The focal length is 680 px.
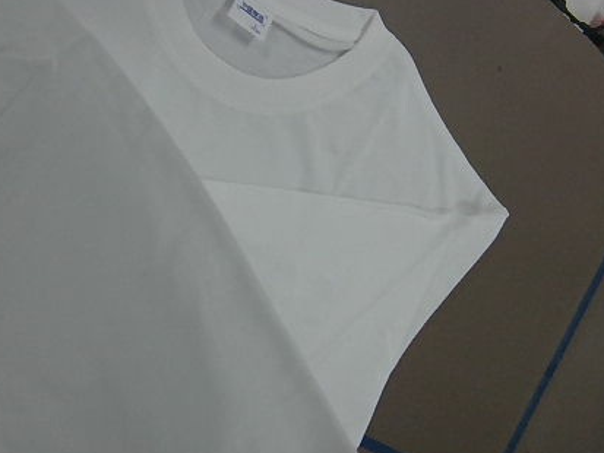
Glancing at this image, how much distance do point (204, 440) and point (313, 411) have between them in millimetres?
35

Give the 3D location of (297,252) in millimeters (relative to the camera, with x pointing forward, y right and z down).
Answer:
(502, -3, 19)

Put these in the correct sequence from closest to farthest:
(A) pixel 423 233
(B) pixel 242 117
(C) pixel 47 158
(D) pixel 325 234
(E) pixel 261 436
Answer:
1. (E) pixel 261 436
2. (C) pixel 47 158
3. (B) pixel 242 117
4. (D) pixel 325 234
5. (A) pixel 423 233

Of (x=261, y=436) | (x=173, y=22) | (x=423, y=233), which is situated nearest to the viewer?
(x=261, y=436)

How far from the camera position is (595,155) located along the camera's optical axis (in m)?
0.63

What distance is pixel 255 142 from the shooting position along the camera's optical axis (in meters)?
0.48

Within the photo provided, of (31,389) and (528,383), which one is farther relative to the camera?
(528,383)

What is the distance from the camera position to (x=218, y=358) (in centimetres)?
21.2

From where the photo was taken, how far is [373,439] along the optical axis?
21.99 inches

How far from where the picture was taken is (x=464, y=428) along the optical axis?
601 millimetres

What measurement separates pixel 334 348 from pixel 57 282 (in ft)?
0.99

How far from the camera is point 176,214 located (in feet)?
0.79

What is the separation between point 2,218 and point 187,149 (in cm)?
18.3

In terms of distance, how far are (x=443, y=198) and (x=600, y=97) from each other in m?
0.20

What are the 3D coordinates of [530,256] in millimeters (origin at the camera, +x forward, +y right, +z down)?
(612, 203, 27)

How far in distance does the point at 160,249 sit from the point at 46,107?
113 millimetres

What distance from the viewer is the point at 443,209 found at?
1.834ft

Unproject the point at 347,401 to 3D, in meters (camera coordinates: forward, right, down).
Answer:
(0.535, 0.035, 0.136)

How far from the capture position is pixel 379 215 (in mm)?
531

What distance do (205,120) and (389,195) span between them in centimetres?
16.1

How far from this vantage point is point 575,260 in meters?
0.64

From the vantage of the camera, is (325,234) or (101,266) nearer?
(101,266)

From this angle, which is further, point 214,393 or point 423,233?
point 423,233
